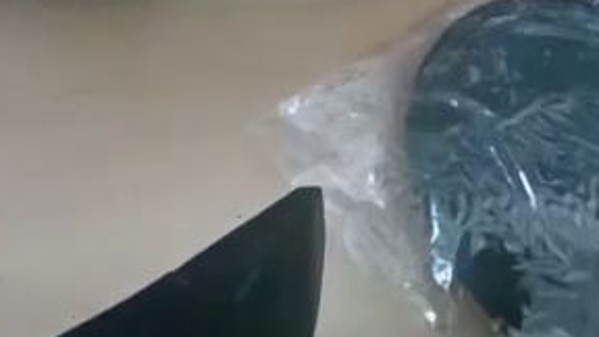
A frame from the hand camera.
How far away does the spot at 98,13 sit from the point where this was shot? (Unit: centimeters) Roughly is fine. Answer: roughly 14 cm
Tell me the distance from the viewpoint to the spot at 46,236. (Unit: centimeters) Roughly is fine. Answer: roughly 13 cm
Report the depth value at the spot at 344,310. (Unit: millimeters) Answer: roughly 128 mm
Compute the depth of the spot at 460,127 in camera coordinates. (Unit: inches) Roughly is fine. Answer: roughly 5 in
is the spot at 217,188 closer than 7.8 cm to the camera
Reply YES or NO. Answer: NO
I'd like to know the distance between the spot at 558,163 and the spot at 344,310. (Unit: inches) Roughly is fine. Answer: roughly 2 in
